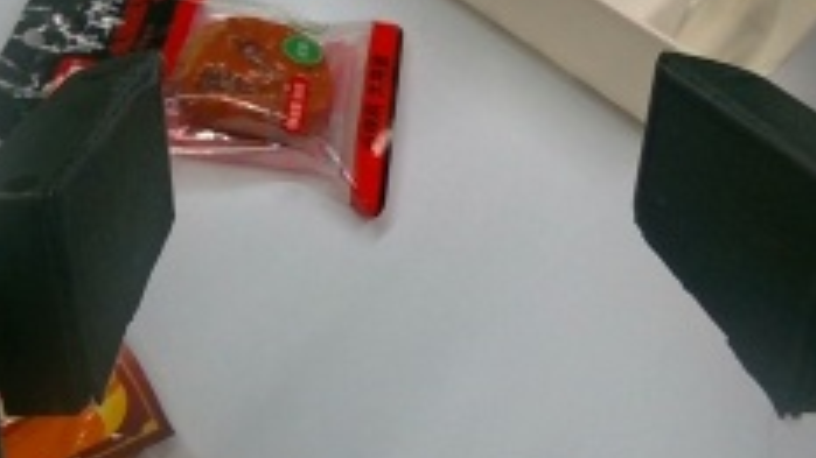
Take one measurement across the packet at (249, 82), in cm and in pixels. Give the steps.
Real span ≈ 15.3 cm
Edges: (15, 31), (395, 115)
Span in pixels = √((395 − 15)² + (115 − 31)²) = 389 px
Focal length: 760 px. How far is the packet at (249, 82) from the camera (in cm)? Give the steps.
Depth = focal length × real span ÷ span in pixels = 760 × 15.3 ÷ 389 = 29.9 cm
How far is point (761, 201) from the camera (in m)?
0.082
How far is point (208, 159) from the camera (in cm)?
28.4
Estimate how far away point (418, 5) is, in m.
0.371
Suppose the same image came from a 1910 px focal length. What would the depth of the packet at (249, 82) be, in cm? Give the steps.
Depth = focal length × real span ÷ span in pixels = 1910 × 15.3 ÷ 389 = 75.1 cm
